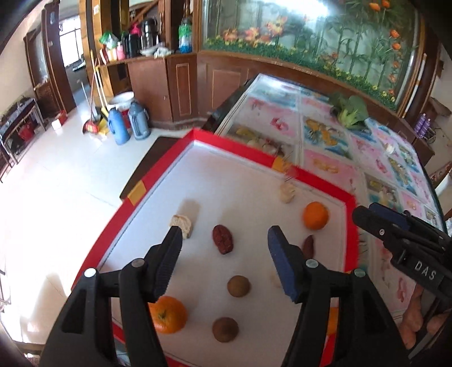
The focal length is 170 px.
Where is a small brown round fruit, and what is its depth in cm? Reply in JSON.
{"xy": [239, 286], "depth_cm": 12.9}
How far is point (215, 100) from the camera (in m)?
1.354
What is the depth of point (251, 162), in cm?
24.1
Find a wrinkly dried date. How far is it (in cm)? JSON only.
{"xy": [222, 236], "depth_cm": 16.2}
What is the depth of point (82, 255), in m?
0.769
